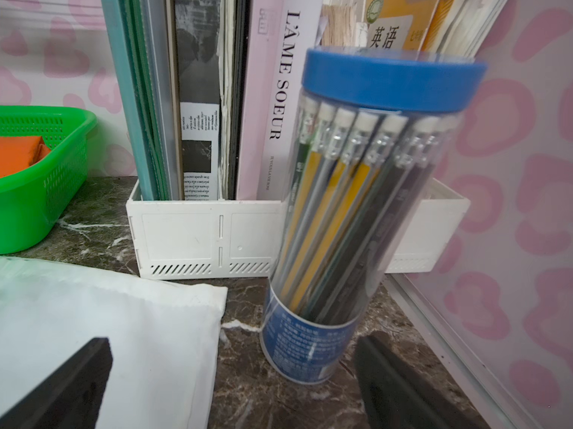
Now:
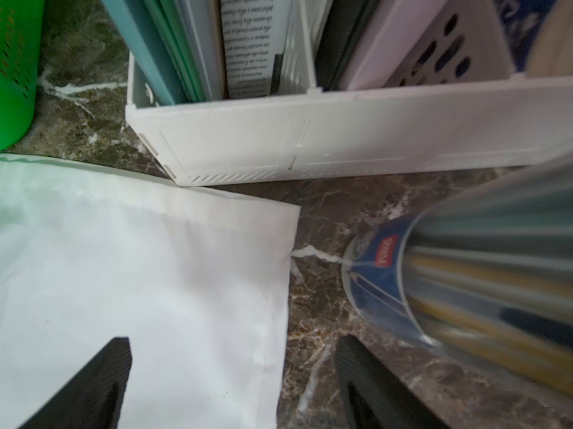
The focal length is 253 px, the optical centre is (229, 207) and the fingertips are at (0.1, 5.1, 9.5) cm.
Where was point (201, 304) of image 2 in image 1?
[144, 364]
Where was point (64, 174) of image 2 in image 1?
[55, 267]
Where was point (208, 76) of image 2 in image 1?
[172, 192]
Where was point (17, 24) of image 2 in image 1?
[64, 188]
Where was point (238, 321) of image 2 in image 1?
[173, 377]
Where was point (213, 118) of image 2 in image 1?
[172, 209]
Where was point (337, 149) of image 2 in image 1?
[245, 244]
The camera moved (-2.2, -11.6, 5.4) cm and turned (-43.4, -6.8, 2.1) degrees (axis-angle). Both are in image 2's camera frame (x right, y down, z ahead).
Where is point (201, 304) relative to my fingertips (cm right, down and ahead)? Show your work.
Match in image 1: (144, 364)
Lens distortion: small
Corrected for the turn = (144, 364) rotated by (43.4, 6.8, -2.1) degrees = (188, 156)
Shift in y = 156 - 304 = -148 px
Pixels from centre = 156 - 207 = -51 px
Depth = (focal length * move down - pixels from centre * move ahead) / shift = (253 * (-11.6) - (-51) * 5.4) / (-148) = (-2934.8 - (-275.4)) / (-148) = -2659.4 / (-148) = 18.0 cm
Right of the camera: about -2.0 cm
Down from the camera: about 6.4 cm
Offset = (right, down, depth) - fingertips = (-2.0, 6.4, 18.0) - (0.1, 5.1, 9.5) = (-2.1, 1.3, 8.5) cm
Is that point where the fingertips would close? no
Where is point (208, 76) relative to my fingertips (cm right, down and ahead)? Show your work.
Match in image 1: (172, 192)
Lens distortion: small
Corrected for the turn = (172, 192) rotated by (43.4, 6.8, -2.1) degrees = (181, -55)
Shift in y = -55 - 76 = -131 px
Pixels from centre = -55 - 207 = -262 px
Depth = (focal length * move down - pixels from centre * move ahead) / shift = (253 * (-11.6) - (-262) * 5.4) / (-131) = (-2934.8 - (-1414.8)) / (-131) = -1520 / (-131) = 11.6 cm
Right of the camera: about -1.0 cm
Down from the camera: about -5.6 cm
Offset = (right, down, depth) - fingertips = (-1.0, -5.6, 11.6) - (0.1, 5.1, 9.5) = (-1.1, -10.7, 2.1) cm
Is that point where the fingertips would close? no
